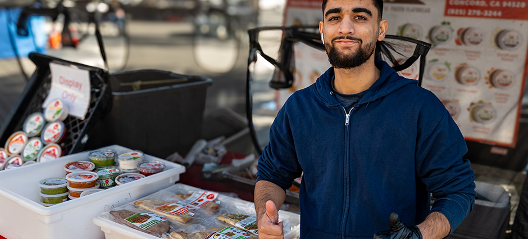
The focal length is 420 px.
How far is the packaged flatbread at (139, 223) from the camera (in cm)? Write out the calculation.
Endpoints: (110, 210), (168, 231)
Real size ≈ 22.7 cm
Apparent size = √((168 − 110)² + (231 − 210)²) = 62 px
Depth = focal length × real size / apparent size = 420 × 22.7 / 62 = 153.8 cm
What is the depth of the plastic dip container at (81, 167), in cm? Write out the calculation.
Endpoints: (63, 168), (94, 164)
Real size ≈ 14.2 cm
Apparent size = √((94 − 63)² + (168 − 164)²) = 31 px
Depth = focal length × real size / apparent size = 420 × 14.2 / 31 = 192.4 cm
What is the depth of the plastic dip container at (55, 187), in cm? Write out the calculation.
Endpoints: (38, 184), (68, 182)
Real size ≈ 12.0 cm
Apparent size = √((68 − 38)² + (184 − 182)²) = 30 px
Depth = focal length × real size / apparent size = 420 × 12.0 / 30 = 168.0 cm
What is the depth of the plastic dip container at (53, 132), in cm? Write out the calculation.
Endpoints: (41, 132), (64, 132)
Real size ≈ 12.9 cm
Apparent size = 64 − 41 = 23 px
Depth = focal length × real size / apparent size = 420 × 12.9 / 23 = 235.6 cm
